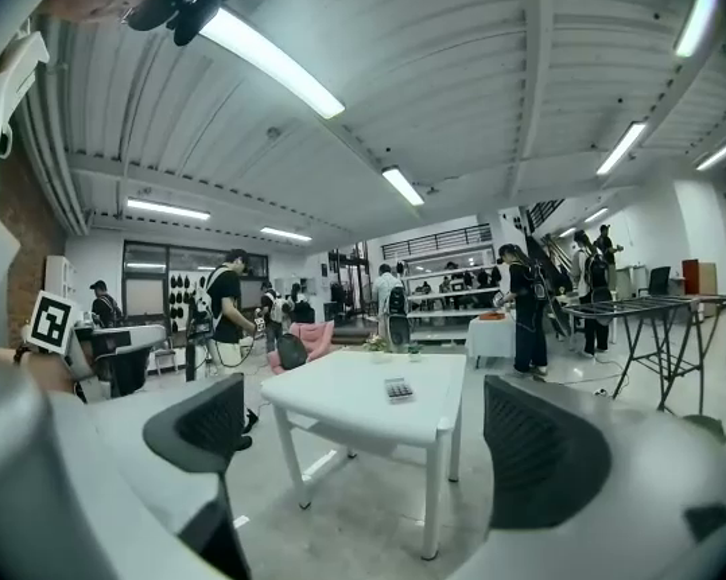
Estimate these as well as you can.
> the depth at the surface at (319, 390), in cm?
74.0 cm.
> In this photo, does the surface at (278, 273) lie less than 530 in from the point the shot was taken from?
Yep.
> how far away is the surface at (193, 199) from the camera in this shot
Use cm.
251.3 cm.
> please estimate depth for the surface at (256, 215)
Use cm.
360.9 cm.
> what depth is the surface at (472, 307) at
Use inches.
164.5 in.
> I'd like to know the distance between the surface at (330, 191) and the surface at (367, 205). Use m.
0.899 m.
